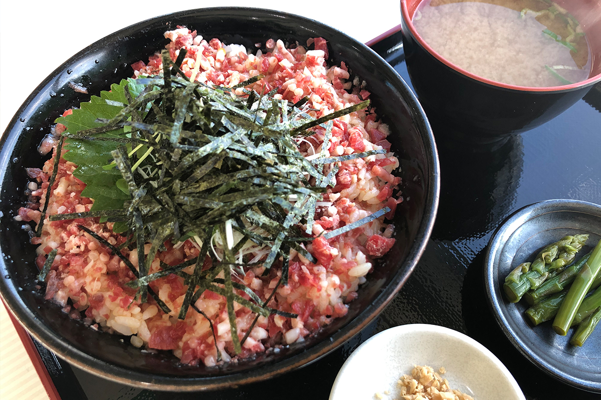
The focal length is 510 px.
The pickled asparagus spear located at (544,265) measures 1.0 cm across.
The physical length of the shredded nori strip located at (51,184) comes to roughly 4.4 cm.
